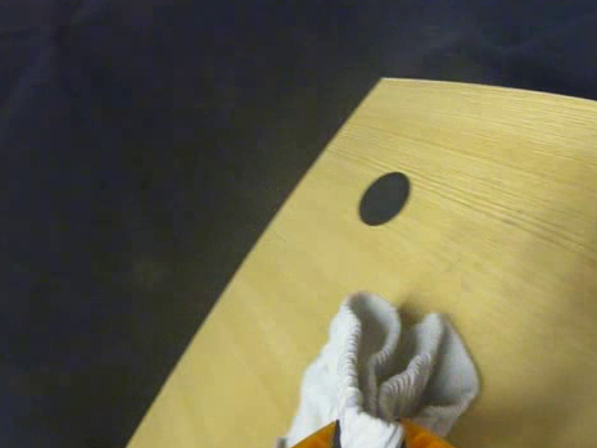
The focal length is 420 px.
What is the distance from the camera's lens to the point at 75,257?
333mm

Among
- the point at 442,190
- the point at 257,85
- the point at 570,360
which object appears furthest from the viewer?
the point at 257,85

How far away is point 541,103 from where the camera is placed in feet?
0.903

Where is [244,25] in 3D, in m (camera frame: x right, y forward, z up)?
(-0.054, 0.325, 0.200)

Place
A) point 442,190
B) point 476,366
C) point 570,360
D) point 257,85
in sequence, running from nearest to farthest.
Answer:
point 570,360 < point 476,366 < point 442,190 < point 257,85

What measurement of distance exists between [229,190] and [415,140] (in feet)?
0.618

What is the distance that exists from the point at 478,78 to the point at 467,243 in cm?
33.8

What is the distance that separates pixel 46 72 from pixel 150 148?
123mm

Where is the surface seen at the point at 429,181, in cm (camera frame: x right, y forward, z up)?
(10.3, 31.4, 4.0)

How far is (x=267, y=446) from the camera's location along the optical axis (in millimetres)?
271

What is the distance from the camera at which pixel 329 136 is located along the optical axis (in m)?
0.452

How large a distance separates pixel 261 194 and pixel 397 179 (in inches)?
6.05

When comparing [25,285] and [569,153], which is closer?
[569,153]

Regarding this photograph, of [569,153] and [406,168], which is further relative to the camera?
[406,168]

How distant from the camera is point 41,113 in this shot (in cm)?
26.4

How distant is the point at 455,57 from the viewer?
0.457 m

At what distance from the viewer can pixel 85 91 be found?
0.910 feet

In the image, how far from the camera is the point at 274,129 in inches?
16.03

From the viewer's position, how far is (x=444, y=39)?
1.443ft

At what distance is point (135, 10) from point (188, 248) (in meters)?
0.258

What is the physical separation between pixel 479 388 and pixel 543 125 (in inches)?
8.65

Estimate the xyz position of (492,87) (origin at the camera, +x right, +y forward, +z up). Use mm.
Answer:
(174, 331, 147)

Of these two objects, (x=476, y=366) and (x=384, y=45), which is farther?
(x=384, y=45)
